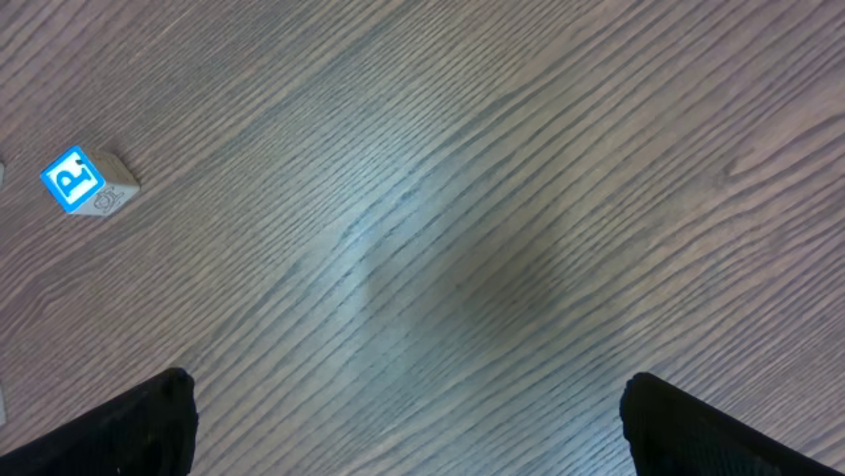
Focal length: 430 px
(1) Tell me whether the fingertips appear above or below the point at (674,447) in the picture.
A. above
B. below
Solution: A. above
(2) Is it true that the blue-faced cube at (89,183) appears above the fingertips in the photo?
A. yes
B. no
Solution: A. yes
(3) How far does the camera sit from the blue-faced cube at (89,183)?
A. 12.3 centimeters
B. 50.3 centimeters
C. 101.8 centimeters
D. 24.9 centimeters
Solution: D. 24.9 centimeters
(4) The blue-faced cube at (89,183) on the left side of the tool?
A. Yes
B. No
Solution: A. Yes
